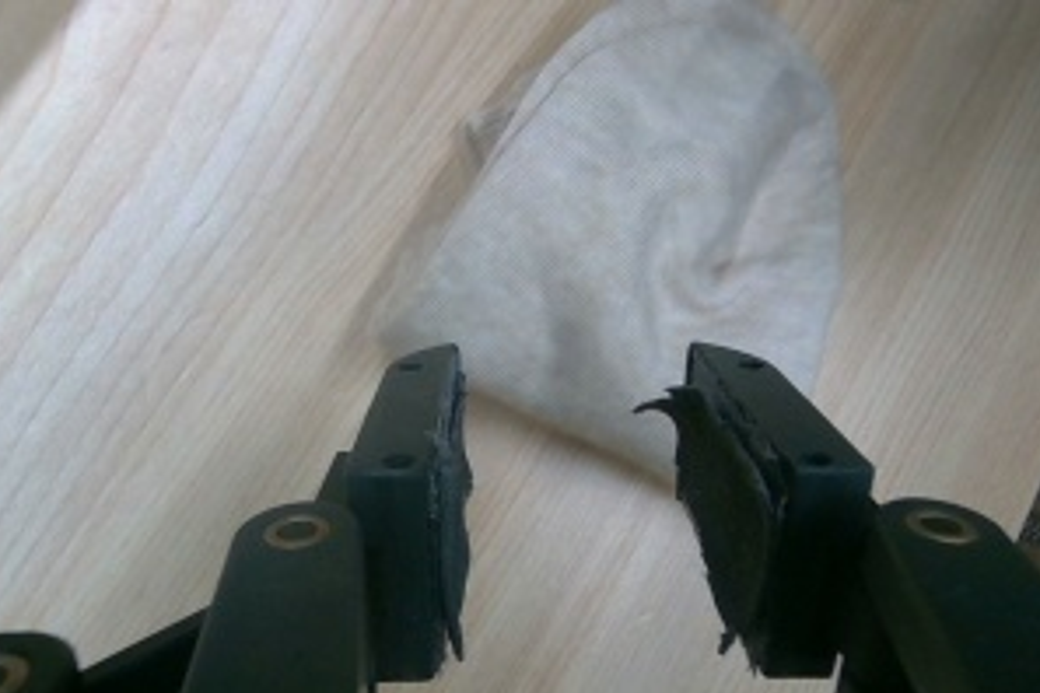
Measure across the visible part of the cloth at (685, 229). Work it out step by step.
True size ≈ 8.6 cm
Endpoints: (473, 130), (835, 299)
Apparent size = √((835 − 473)² + (299 − 130)²) = 400 px
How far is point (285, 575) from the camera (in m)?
0.07
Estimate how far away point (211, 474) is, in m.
0.15
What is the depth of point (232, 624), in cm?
6.3
